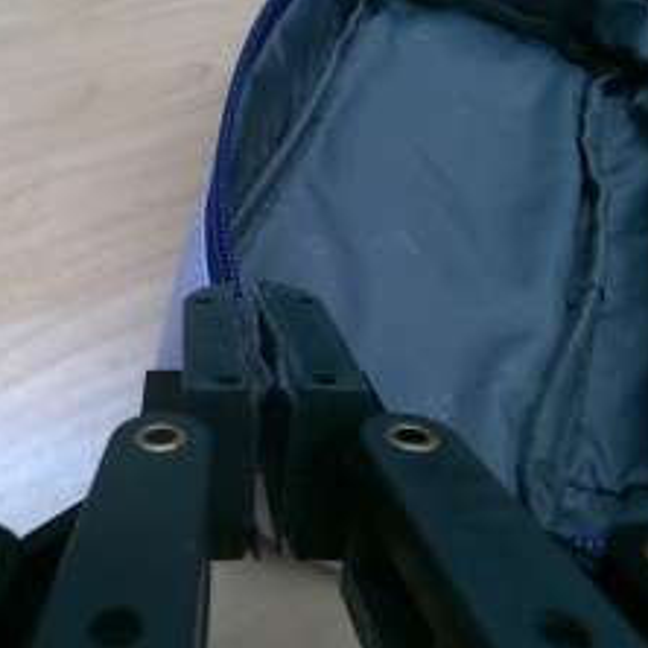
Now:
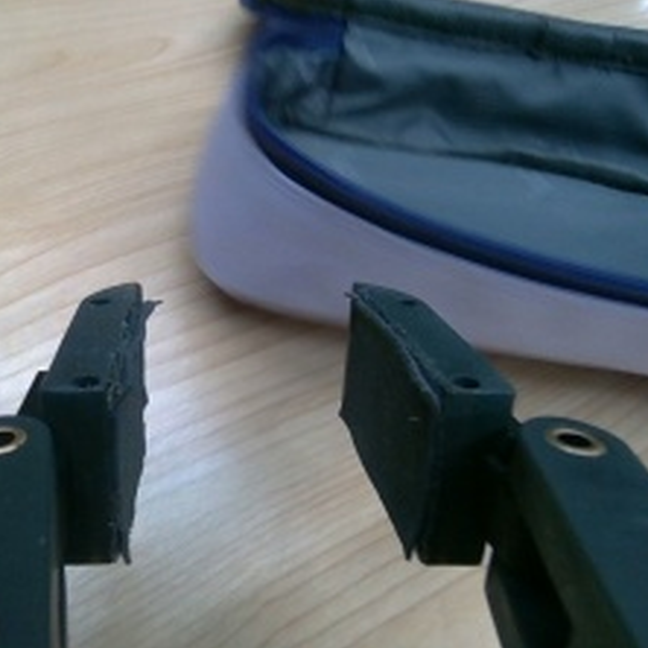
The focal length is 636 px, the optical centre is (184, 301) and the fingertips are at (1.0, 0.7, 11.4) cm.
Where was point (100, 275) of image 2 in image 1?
[109, 351]
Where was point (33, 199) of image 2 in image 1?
[50, 262]
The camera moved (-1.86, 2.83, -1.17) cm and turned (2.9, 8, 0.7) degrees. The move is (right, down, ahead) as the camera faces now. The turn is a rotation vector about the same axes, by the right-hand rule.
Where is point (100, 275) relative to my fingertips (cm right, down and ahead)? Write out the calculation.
In image 1: (109, 351)
Lens distortion: small
Corrected for the turn = (109, 351) rotated by (-2.9, -8, -0.7) degrees = (17, 387)
Disparity in y = 387 − 275 = 112 px
Pixels from centre = 387 − 301 = 86 px
Depth = (focal length × move down − pixels from centre × move ahead) ÷ disparity = (636 × 2.83 − 86 × (-1.17)) ÷ 112 = (1799.88 − (-100.62)) ÷ 112 = 1900.5 ÷ 112 = 17.0 cm
Right of the camera = (x − centre x) × depth ÷ focal length = (100 − 184) × 17.0 ÷ 636 = -2.2 cm
Down from the camera = (y − centre y) × depth ÷ focal length = (275 − 301) × 17.0 ÷ 636 = -0.7 cm
Offset = (right, down, depth) − fingertips = (-2.2, -0.7, 17.0) − (1.0, 0.7, 11.4) = (-3.2, -1.4, 5.6) cm
If I closed now, would that point be between the fingertips? no
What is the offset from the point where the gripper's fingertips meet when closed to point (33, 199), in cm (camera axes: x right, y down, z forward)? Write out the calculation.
In image 1: (50, 262)
Lens distortion: small
Corrected for the turn = (50, 262) rotated by (-2.9, -8, -0.7) degrees = (-46, 296)
Disparity in y = 296 − 199 = 97 px
Pixels from centre = 296 − 301 = -5 px
Depth = (focal length × move down − pixels from centre × move ahead) ÷ disparity = (636 × 2.83 − (-5) × (-1.17)) ÷ 97 = (1799.88 − 5.85) ÷ 97 = 1794.03 ÷ 97 = 18.5 cm
Right of the camera = (x − centre x) × depth ÷ focal length = (33 − 184) × 18.5 ÷ 636 = -4.4 cm
Down from the camera = (y − centre y) × depth ÷ focal length = (199 − 301) × 18.5 ÷ 636 = -3.0 cm
Offset = (right, down, depth) − fingertips = (-4.4, -3.0, 18.5) − (1.0, 0.7, 11.4) = (-5.4, -3.7, 7.1) cm
If I closed now, would that point be between the fingertips? no
